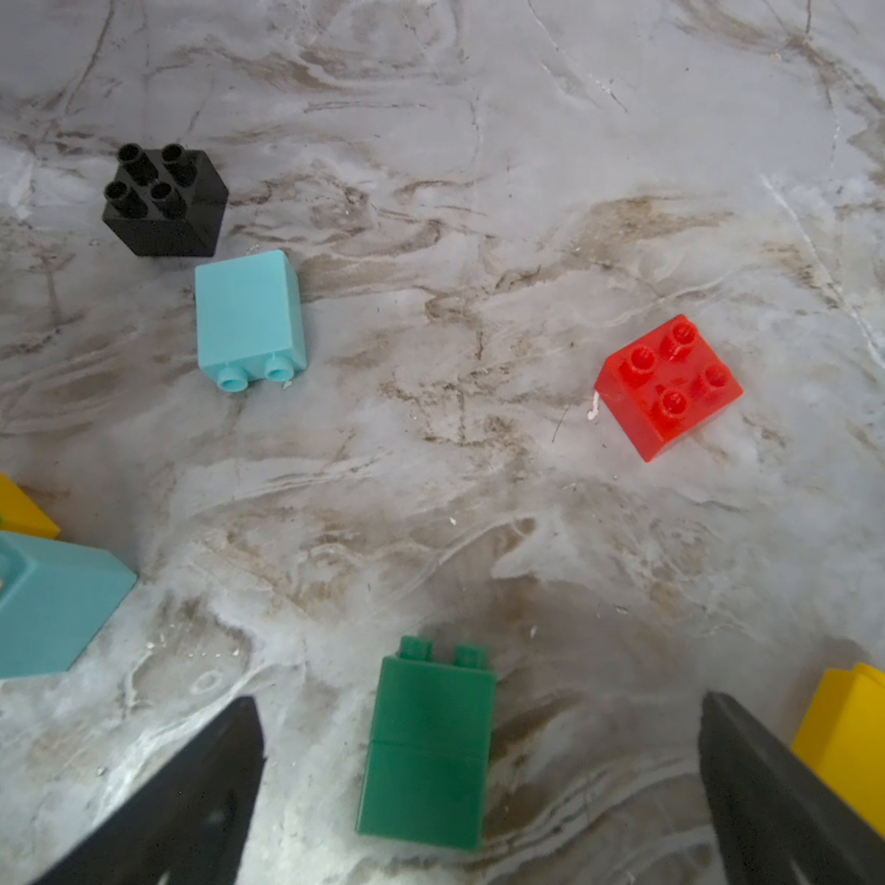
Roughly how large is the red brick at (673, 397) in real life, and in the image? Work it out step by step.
True span ≈ 3.1 cm
Edges: (633, 342), (695, 427)
Apparent span = √((695 − 633)² + (427 − 342)²) = 105 px
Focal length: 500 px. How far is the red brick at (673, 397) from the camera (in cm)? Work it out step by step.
Distance = focal length × true span / apparent span = 500 × 3.1 / 105 = 14.8 cm
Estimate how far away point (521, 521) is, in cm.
16.2
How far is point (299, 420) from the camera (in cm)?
17.4
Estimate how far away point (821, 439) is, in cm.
16.9
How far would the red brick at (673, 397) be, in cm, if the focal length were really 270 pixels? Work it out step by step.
Distance = focal length × true span / apparent span = 270 × 3.1 / 105 = 8.0 cm
